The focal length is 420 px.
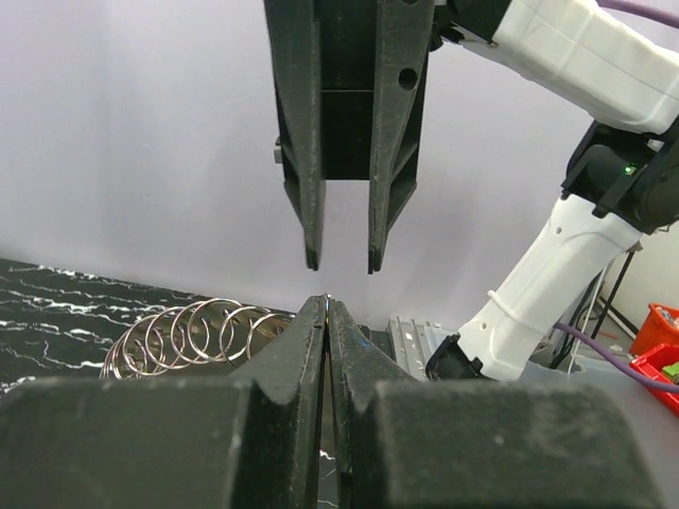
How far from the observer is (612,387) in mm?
716

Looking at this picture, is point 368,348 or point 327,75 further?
point 327,75

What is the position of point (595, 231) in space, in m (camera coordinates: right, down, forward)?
(0.236, -0.023, 0.367)

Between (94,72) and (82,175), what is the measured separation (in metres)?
0.163

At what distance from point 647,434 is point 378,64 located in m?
0.730

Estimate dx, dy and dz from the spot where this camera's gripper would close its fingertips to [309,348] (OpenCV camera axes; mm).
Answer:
(-3, 3, -54)

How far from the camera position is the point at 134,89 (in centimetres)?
60.1

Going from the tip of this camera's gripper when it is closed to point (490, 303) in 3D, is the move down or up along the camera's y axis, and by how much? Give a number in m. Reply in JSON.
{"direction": "down", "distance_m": 0.030}

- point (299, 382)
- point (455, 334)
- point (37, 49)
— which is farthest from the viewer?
point (37, 49)

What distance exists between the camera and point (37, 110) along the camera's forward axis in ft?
2.053

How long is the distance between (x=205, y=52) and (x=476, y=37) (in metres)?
0.435

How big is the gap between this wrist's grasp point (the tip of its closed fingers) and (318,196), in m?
0.050

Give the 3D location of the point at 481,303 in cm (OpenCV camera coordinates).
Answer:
(27.0, 8.3, 74.8)

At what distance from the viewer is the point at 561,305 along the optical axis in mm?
407

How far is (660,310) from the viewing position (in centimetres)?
216.2

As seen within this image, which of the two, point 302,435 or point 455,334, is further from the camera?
point 455,334

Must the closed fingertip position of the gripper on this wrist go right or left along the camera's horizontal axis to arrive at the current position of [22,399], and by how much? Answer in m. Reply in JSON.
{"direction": "left", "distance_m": 0.023}

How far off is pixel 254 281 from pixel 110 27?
1.418 feet

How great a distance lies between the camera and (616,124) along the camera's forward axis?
1.110 ft

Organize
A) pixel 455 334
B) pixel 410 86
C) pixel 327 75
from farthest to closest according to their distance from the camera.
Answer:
pixel 455 334, pixel 327 75, pixel 410 86

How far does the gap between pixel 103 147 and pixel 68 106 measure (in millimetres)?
74

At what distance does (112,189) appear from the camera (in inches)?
26.38

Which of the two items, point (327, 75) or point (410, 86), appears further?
point (327, 75)

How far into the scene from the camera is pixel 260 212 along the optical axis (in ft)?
2.228

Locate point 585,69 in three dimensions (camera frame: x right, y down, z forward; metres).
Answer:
(0.183, -0.136, 0.297)

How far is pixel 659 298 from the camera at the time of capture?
8.041 ft

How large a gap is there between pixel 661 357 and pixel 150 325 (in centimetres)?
86.4
